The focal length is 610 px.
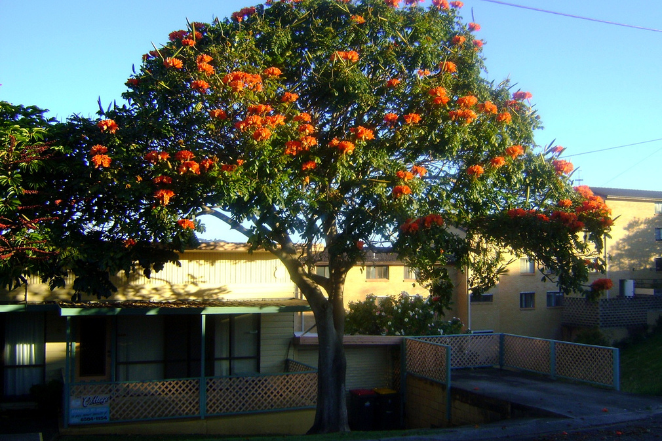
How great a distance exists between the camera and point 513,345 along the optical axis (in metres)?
17.3

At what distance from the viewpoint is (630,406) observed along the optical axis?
11.9 metres

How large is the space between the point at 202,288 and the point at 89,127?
18.6 ft

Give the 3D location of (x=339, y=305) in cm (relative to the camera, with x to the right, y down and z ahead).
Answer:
(18, 176, 1262)

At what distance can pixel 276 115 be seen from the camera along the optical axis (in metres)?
10.6

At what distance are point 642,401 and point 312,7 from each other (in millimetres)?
10218

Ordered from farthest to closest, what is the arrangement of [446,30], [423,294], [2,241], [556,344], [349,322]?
[423,294] → [349,322] → [556,344] → [446,30] → [2,241]

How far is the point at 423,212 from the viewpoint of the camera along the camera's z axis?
10.2 metres

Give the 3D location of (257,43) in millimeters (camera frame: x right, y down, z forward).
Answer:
(-1367, -3311, 11445)

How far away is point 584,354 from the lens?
1466cm

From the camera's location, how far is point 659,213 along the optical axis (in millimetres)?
36094

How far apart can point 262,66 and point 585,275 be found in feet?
22.3

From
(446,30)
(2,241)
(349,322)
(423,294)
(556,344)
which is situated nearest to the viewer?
(2,241)

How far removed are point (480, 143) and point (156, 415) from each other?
8798 millimetres

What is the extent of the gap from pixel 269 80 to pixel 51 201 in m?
4.43

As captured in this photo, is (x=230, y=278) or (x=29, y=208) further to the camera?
(x=230, y=278)

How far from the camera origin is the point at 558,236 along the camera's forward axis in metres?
10.5

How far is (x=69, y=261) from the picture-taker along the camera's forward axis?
32.3ft

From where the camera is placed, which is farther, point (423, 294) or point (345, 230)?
point (423, 294)

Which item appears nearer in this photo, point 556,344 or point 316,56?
point 316,56

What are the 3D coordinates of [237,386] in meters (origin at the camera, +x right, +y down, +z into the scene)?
(-2.14, 3.81, 13.98)

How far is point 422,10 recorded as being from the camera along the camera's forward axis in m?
12.1

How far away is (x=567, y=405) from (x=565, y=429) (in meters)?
1.78
